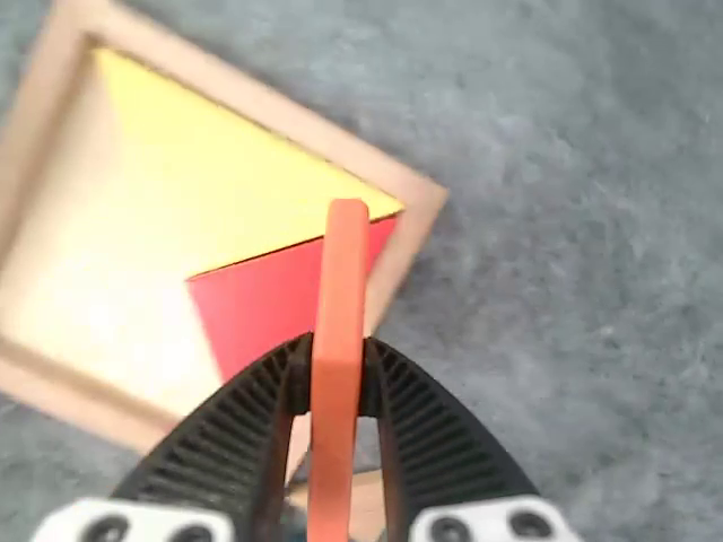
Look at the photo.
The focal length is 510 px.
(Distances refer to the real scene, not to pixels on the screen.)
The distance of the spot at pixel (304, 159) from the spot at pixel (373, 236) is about 1.2 inches.
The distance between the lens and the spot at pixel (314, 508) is 4.8 inches.
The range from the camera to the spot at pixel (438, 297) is 6.7 inches.
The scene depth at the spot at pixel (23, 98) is 5.9 inches.
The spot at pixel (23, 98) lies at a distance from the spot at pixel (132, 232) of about 1.9 inches.
